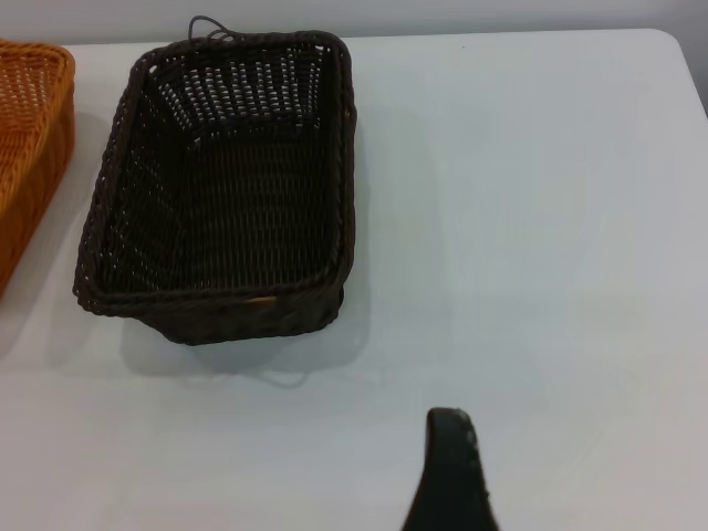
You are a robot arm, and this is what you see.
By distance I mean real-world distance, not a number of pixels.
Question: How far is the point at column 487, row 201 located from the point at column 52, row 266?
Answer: 38.1 cm.

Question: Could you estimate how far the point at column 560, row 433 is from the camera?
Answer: 48.1 cm.

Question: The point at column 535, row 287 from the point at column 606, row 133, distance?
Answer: 18.8 cm.

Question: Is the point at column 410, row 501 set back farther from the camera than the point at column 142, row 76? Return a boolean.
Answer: False

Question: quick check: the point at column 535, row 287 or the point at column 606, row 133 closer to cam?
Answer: The point at column 535, row 287.

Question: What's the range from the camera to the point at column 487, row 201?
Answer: 59.6 cm.

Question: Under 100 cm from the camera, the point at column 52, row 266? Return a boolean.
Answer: True

